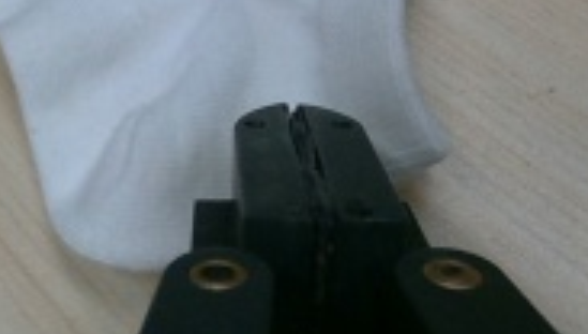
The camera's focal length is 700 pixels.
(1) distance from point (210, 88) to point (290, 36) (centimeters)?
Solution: The distance is about 1.6 cm.
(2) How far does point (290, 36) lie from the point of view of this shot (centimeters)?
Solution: Roughly 11.0 cm.
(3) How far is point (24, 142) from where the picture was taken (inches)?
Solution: 4.8 in, roughly.
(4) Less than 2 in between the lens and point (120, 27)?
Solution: No.
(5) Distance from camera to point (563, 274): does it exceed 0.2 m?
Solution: No.
